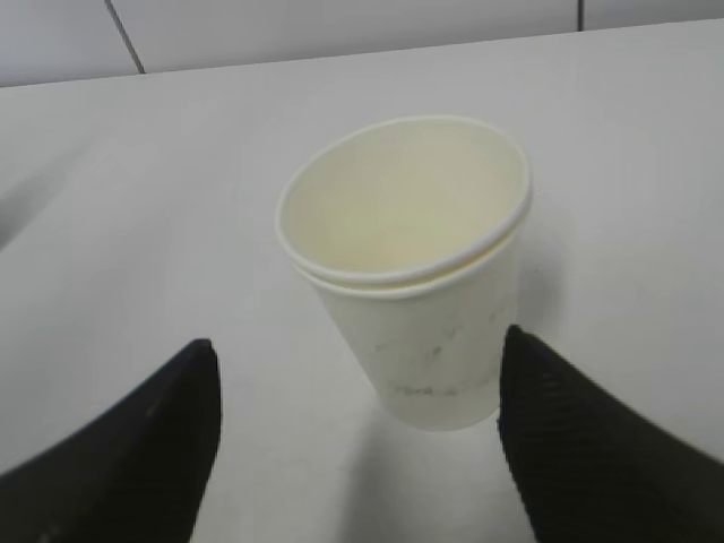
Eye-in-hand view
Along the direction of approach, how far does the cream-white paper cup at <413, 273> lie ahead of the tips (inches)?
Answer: 0.7 inches
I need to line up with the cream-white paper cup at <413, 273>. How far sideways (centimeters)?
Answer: Right: 1.3 centimeters
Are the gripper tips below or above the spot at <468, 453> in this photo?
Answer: Above
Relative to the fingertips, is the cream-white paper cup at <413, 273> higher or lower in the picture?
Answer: Higher
